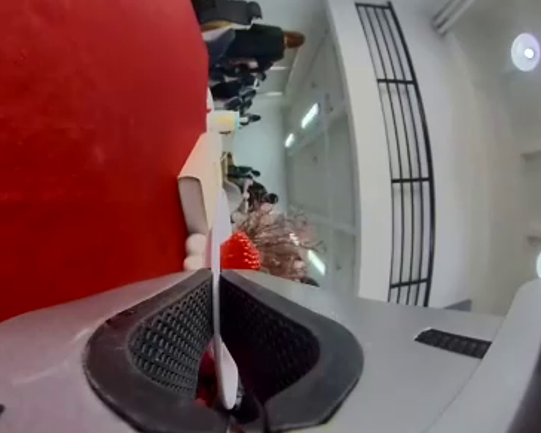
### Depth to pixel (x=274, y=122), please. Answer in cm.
It's 559.3 cm away.

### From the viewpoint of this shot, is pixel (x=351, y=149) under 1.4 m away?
No

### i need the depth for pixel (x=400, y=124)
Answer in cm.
Maybe 323.3 cm.

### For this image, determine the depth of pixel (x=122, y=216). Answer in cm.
Its depth is about 20.8 cm.

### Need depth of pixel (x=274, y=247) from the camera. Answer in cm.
About 43.8 cm from the camera.

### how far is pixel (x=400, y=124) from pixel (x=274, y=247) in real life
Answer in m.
I'd say 3.737 m.

